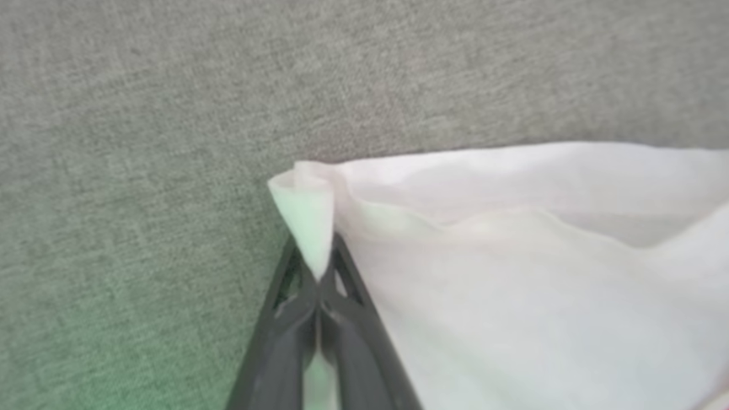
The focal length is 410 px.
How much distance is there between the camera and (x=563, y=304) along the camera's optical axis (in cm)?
11.4

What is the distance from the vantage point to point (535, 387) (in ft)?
0.362

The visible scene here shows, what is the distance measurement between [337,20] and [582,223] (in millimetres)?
86

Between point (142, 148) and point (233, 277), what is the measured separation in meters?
0.041

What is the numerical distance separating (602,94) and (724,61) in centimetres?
4.6

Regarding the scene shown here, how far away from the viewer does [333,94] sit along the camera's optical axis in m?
0.108

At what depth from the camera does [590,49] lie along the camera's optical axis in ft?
0.401

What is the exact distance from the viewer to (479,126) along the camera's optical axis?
116 mm

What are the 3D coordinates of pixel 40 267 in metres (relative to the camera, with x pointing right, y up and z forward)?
(-0.085, -0.017, 0.099)

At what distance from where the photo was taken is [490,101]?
4.59 inches

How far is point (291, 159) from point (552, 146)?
0.236ft

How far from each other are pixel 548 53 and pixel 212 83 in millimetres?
93

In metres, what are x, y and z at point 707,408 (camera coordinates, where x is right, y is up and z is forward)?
(0.090, -0.053, 0.117)

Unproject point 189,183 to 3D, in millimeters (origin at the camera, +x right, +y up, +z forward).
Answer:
(-46, 6, 104)

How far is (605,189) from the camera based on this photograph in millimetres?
120

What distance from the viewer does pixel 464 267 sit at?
110mm

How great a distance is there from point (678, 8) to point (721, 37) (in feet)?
0.057

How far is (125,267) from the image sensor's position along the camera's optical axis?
0.103 metres
